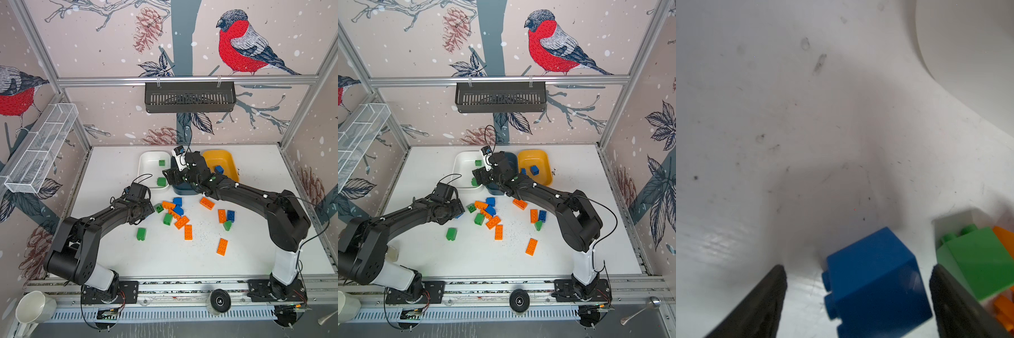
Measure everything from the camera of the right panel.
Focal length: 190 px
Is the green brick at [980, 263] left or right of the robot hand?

Right

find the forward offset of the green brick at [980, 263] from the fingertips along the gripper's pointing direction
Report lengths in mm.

About 9 millimetres

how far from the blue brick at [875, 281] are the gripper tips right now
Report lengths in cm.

About 1.7 centimetres

